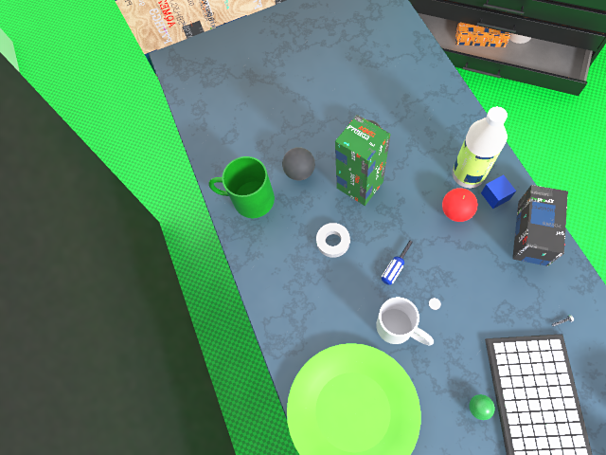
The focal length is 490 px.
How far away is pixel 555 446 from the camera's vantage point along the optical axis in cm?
77.8

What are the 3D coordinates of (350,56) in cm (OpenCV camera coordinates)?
(11.0, -39.1, 111.7)

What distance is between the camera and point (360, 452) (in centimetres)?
80.9

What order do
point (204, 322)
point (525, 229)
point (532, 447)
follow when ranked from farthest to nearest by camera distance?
point (204, 322)
point (525, 229)
point (532, 447)

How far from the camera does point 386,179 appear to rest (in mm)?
994

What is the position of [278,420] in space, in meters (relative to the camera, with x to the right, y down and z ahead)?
(-0.080, 0.639, 1.617)

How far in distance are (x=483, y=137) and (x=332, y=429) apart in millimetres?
557

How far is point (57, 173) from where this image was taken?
1069 mm

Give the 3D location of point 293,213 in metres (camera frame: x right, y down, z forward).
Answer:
(-0.020, -0.028, 0.984)

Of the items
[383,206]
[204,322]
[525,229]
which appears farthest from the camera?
[204,322]

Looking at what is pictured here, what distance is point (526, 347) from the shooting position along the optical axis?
837 mm

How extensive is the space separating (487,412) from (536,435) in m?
0.088

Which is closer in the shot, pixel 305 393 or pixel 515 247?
pixel 305 393

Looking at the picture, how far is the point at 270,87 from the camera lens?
1.103 metres

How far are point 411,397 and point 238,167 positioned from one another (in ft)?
1.715

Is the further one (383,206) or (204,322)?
(204,322)

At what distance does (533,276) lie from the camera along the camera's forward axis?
2.945ft

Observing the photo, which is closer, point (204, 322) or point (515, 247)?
point (515, 247)

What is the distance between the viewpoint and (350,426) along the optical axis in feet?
2.709

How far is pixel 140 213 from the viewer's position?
1673 millimetres

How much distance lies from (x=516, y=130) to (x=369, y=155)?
1.378m

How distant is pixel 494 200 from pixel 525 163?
1094 millimetres

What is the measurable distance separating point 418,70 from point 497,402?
0.700 meters
